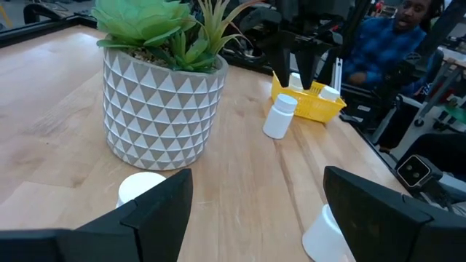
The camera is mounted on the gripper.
1. For someone being photographed and looking back at this camera, is the basket located at 317,109 on their right or left?
left
2. Which way should I slide the crop box to centre the basket located at 317,109, right or left?
right
